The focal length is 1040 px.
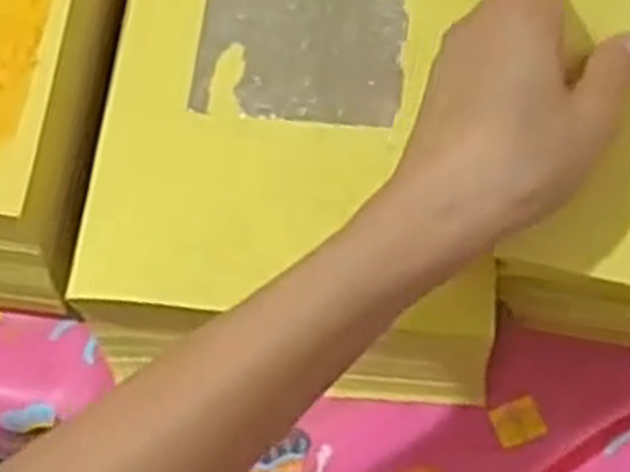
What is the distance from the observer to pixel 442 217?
0.31 m

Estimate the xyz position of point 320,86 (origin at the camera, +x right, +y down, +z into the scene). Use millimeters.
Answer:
(2, -63, 428)

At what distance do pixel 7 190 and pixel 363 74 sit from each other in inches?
5.86

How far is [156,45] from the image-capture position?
43.5 centimetres

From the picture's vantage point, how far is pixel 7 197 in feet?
1.28

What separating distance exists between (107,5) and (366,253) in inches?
7.73

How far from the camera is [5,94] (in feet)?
1.33

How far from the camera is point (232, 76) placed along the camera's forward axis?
1.414ft

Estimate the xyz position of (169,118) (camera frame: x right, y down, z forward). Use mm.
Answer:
(-60, -49, 425)

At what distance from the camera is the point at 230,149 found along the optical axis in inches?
16.68

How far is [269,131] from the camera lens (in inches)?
16.69

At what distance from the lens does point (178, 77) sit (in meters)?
0.43

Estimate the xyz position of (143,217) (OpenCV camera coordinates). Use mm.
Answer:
(-69, -8, 416)

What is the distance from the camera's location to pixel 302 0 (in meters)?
0.44

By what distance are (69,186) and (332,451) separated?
15.8 cm
